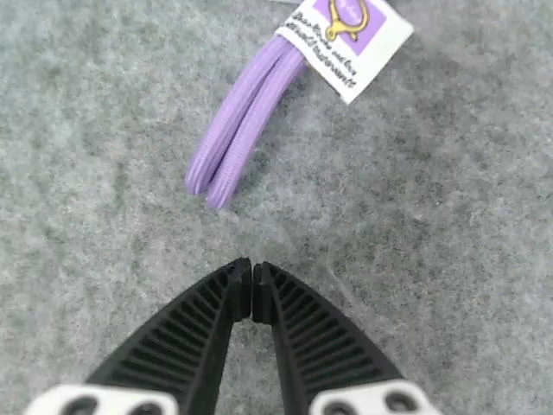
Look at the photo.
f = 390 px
**Question:** How far away does the spot at [531, 89] sit from the point where this was shot? Tell me briefly.
**Answer:** 15.6 cm.

**Question:** Along the viewing direction, how far away is the spot at [181, 61]? Tell me briefly.
**Answer:** 14.6 cm from the camera.

**Question:** For this image, determine the depth of the spot at [425, 330]. Tell me briefly.
**Answer:** 14.0 cm.

